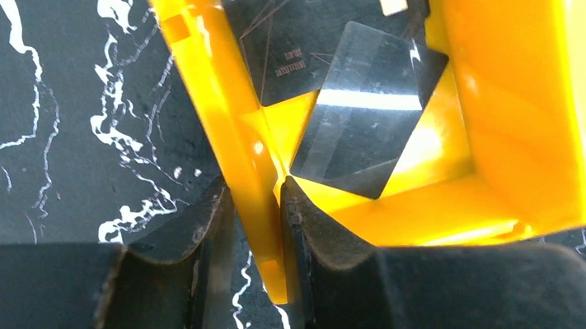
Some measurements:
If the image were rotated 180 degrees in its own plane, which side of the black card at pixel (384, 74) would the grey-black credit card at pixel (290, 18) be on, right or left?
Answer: Right
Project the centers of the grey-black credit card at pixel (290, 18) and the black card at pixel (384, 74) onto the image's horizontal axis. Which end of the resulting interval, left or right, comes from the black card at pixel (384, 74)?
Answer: Right
